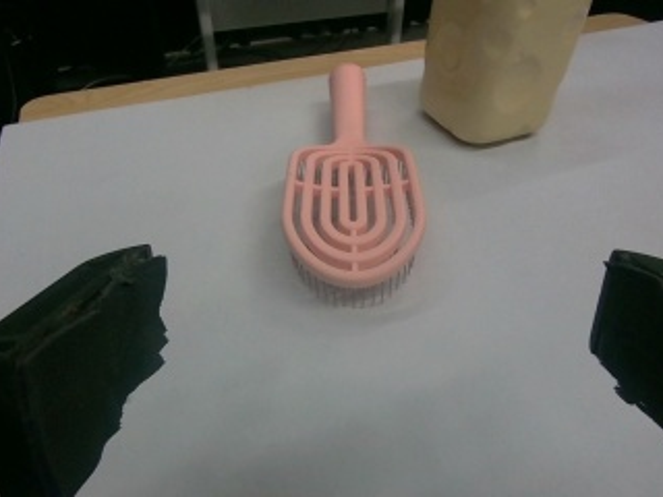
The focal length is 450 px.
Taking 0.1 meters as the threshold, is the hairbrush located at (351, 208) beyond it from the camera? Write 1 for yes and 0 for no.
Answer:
1
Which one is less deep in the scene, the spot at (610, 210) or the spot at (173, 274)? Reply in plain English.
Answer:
The spot at (173, 274), I think.
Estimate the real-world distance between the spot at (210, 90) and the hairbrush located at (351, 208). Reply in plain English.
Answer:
Estimated: 0.284 meters.
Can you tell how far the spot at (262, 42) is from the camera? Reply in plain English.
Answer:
Somewhere near 2.097 meters.
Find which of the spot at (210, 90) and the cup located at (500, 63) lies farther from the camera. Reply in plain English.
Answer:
the spot at (210, 90)
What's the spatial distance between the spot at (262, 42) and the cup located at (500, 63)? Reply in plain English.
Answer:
They're about 2.040 meters apart.
